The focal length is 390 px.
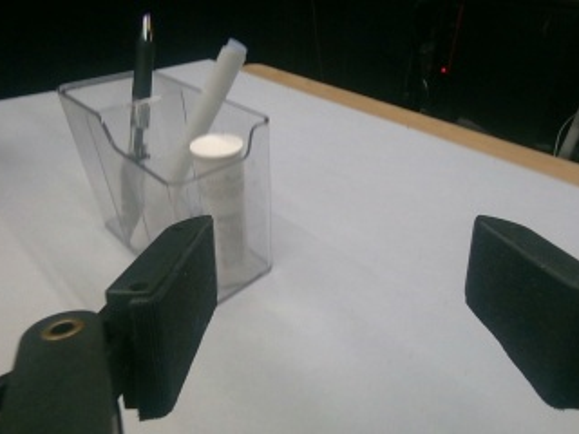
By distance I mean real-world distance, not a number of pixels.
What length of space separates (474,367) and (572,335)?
0.16 metres

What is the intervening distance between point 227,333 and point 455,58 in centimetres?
215.4

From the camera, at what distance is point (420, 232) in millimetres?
290

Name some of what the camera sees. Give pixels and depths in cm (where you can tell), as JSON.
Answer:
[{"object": "short white capped stick", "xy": [221, 194], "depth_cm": 19.3}, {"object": "white pen", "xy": [210, 85], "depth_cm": 21.0}, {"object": "clear plastic holder", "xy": [180, 181]}, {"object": "black pen", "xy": [140, 82], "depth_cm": 25.9}]

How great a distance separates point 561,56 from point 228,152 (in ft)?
5.94

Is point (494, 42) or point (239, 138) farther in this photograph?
point (494, 42)

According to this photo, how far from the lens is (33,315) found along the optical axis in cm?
22.4

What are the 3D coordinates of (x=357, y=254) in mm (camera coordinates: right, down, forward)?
(47, 26, 270)

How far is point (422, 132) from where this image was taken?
44.1 centimetres

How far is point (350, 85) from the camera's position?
1662 mm

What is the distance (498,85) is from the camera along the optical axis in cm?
179.2

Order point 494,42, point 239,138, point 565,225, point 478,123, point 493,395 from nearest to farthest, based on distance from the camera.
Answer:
point 493,395 → point 239,138 → point 565,225 → point 494,42 → point 478,123

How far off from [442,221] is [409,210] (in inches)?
1.04

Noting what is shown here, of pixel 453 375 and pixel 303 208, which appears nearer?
pixel 453 375

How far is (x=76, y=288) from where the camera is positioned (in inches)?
9.54

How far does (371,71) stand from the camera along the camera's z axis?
5.373 feet

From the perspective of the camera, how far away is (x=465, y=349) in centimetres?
20.6

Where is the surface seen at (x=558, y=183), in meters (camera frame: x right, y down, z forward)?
(0.248, -0.031, 0.353)
